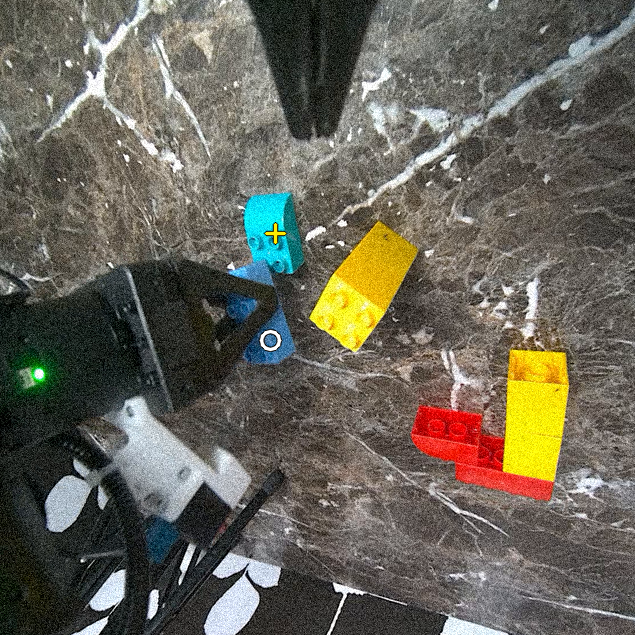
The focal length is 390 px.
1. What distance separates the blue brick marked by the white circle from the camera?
26.0 cm
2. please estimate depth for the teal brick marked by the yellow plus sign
25.8 cm
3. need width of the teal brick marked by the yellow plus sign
3.6 cm
